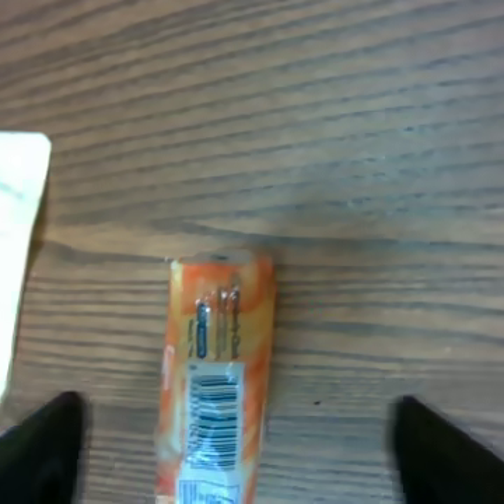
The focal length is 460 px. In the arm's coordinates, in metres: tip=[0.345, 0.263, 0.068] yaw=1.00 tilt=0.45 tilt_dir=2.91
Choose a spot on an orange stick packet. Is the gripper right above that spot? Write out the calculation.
Orange stick packet: at (217, 385)
Going straight down, the gripper lands at: (258, 381)
Offset right in the image ≈ -0.009 m
Offset up in the image ≈ 0.000 m
Image right, in the arm's axes = (cos(yaw), sin(yaw)) = (cos(1.00), sin(1.00)) = (0.540, 0.841)
Image up, in the arm's axes = (-sin(yaw), cos(yaw)) = (-0.841, 0.540)
Move = offset right × image right + offset up × image up = -0.009 × (0.540, 0.841) + 0.000 × (-0.841, 0.540) = (-0.005, -0.008) m
Goal = tip + move = (0.345, 0.263) + (-0.005, -0.008) = (0.340, 0.255) m
Length of the move = √((-0.005)² + (-0.008)²) = 0.009 m
Lined up (within 0.02 m)? 0.009 < 0.02, so yes
